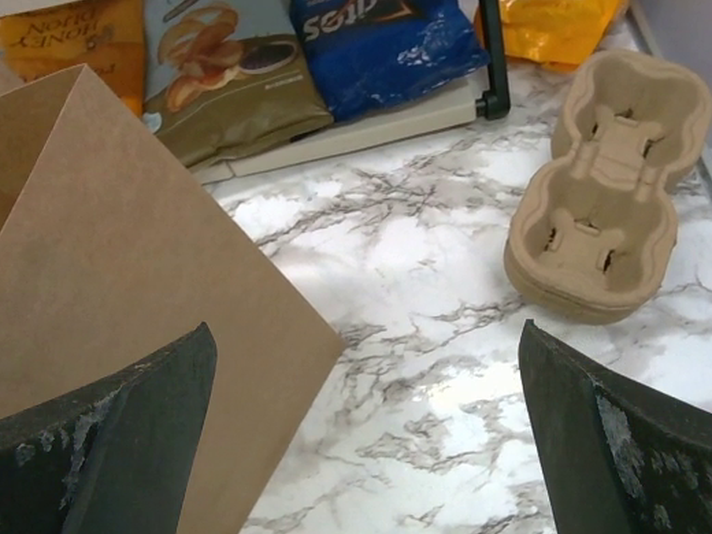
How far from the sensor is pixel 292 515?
0.400 meters

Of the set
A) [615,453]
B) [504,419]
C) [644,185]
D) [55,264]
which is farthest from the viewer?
[504,419]

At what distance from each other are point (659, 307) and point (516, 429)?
153 millimetres

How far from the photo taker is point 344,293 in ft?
1.509

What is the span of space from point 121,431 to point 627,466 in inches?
3.46

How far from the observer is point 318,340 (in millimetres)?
390

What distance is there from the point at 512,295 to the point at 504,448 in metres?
0.122

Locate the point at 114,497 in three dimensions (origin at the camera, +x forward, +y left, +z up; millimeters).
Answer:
(97, 43, -41)

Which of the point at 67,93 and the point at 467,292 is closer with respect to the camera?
the point at 67,93

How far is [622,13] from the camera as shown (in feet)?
1.561

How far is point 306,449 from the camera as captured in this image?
1.367ft

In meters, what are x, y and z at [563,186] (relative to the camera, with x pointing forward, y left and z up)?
(0.391, -0.154, 0.059)

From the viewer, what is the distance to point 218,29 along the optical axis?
49.6 centimetres

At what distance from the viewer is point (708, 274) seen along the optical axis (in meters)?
0.420

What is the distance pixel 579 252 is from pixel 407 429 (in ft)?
0.618

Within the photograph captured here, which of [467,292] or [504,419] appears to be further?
[467,292]

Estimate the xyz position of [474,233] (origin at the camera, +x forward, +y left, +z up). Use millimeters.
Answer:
(464, -103, 29)

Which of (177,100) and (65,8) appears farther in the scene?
(65,8)

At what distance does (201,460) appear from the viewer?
305 millimetres

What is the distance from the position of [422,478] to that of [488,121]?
323 mm

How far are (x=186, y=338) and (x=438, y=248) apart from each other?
0.345 meters

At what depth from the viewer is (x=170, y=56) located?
51.6cm

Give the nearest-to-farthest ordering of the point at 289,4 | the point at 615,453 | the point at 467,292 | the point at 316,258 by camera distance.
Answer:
1. the point at 615,453
2. the point at 467,292
3. the point at 316,258
4. the point at 289,4
